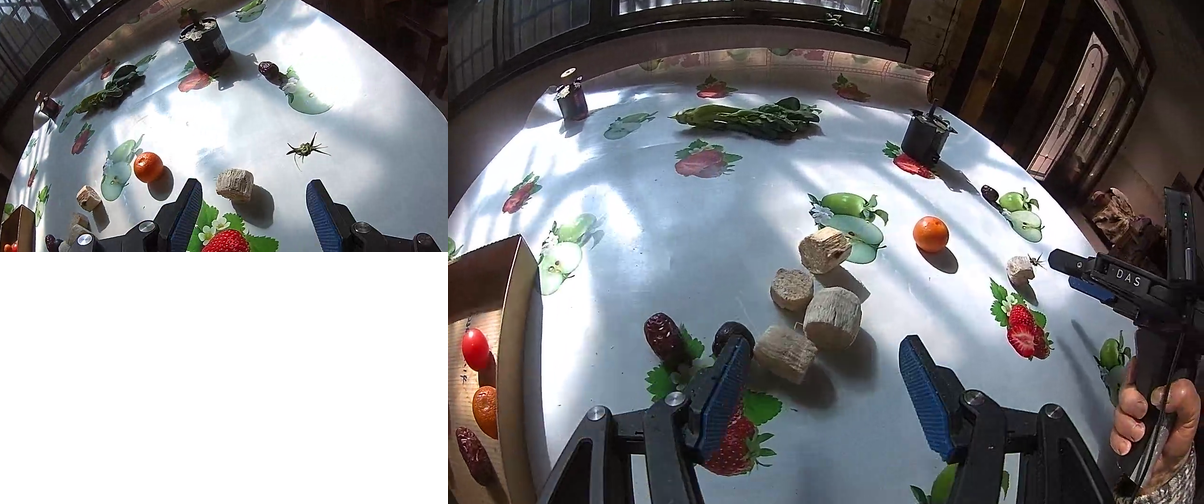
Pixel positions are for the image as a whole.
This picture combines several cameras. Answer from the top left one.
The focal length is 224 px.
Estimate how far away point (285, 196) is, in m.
0.17
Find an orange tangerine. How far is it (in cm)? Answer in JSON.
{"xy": [148, 166], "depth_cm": 20.6}
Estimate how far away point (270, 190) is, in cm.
17.7
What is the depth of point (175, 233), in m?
0.07
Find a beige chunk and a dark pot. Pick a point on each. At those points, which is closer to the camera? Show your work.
Beige chunk: pixel (235, 185), depth ≈ 16.1 cm
Dark pot: pixel (205, 48), depth ≈ 29.6 cm
Comparison: 16.1 < 29.6
Answer: beige chunk
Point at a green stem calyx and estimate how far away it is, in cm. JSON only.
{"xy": [305, 149], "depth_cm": 18.8}
